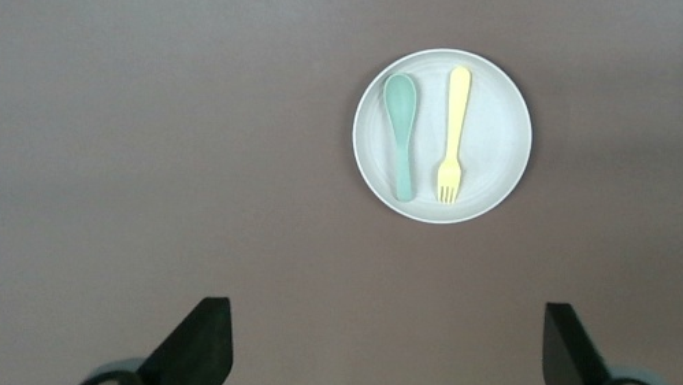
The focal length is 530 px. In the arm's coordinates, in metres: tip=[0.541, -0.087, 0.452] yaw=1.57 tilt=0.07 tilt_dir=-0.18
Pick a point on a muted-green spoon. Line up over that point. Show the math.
Muted-green spoon: at (400, 95)
Spot straight below the gripper: (417, 124)
Error right in the picture ≈ -0.019 m
Error up in the picture ≈ 0.035 m
Picture right, in the arm's axes = (cos(yaw), sin(yaw)) = (cos(1.57), sin(1.57)) = (0.001, 1.000)
Picture up, in the arm's axes = (-sin(yaw), cos(yaw)) = (-1.000, 0.001)
Move = error right × picture right + error up × picture up = -0.019 × (0.001, 1.000) + 0.035 × (-1.000, 0.001) = (-0.035, -0.019) m
Target = tip + move = (0.541, -0.087) + (-0.035, -0.019) = (0.506, -0.106) m
Distance to move = √((-0.035)² + (-0.019)²) = 0.040 m
Lined up before moving (within 0.02 m)? 0.040 ≥ 0.02, so no
